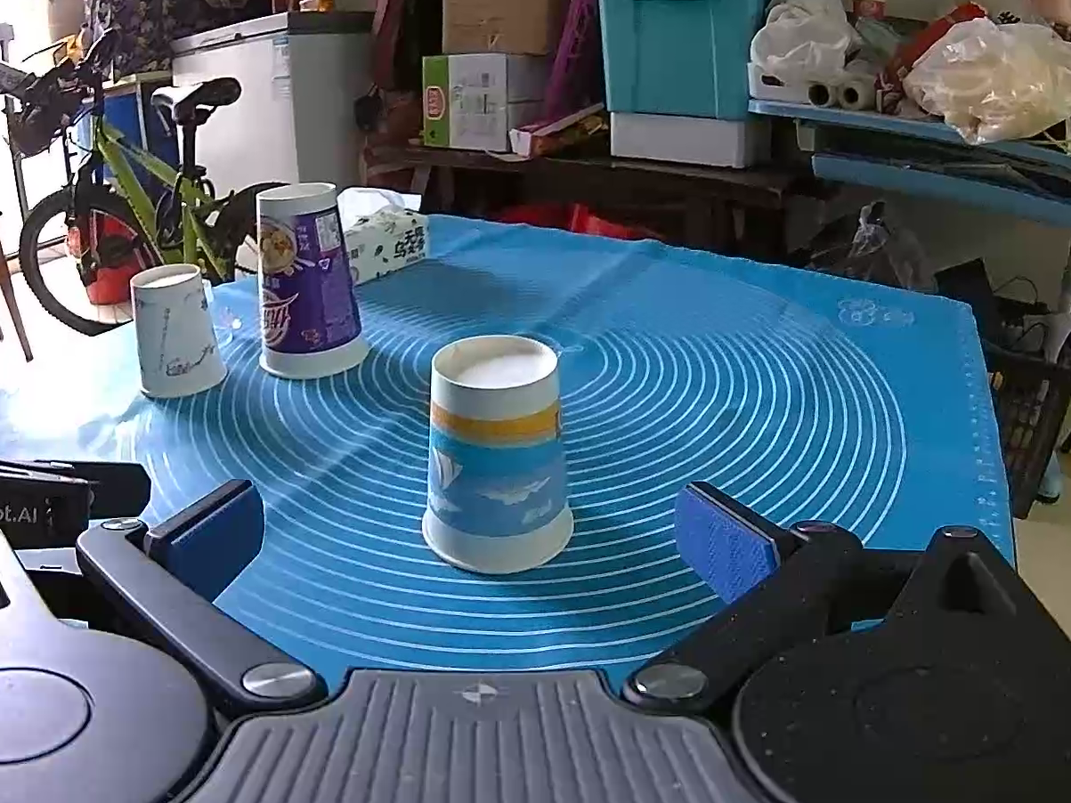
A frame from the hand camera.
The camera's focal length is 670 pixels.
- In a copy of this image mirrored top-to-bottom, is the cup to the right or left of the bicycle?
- right
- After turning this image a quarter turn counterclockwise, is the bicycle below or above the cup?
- below
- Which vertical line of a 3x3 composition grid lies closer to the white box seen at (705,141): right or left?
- right
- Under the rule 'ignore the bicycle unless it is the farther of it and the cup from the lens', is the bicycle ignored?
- no
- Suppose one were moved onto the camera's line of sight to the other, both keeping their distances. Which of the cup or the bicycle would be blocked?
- the bicycle
